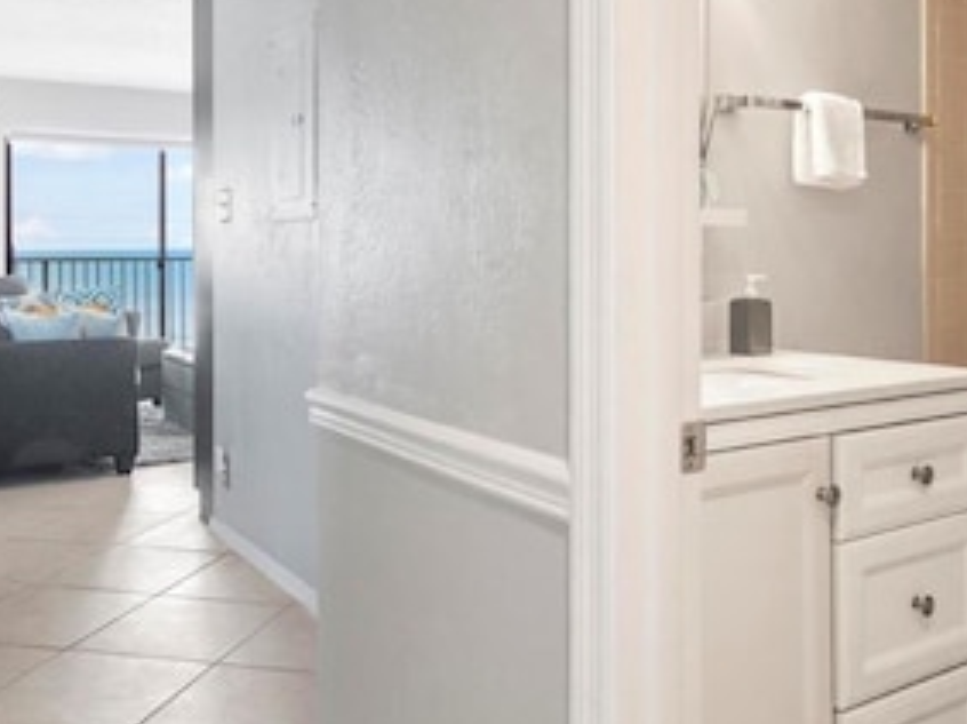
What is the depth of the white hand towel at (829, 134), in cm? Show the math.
Edge pixels: (829, 91), (829, 190)
Physical size ≈ 22.8 cm
Size in pixels = 190 − 91 = 99 px
Focal length ≈ 1030 px
Depth = focal length × physical size / size in pixels = 1030 × 22.8 / 99 = 237.2 cm
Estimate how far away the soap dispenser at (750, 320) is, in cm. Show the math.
Edge pixels: (750, 273), (750, 356)
Physical size ≈ 17.5 cm
Size in pixels = 356 − 273 = 83 px
Depth = focal length × physical size / size in pixels = 1030 × 17.5 / 83 = 217.2 cm
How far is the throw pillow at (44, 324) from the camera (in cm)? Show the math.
Edge pixels: (6, 325), (78, 326)
Physical size ≈ 37.9 cm
Size in pixels = √((78 − 6)² + (326 − 325)²) = 72 px
Depth = focal length × physical size / size in pixels = 1030 × 37.9 / 72 = 542.2 cm
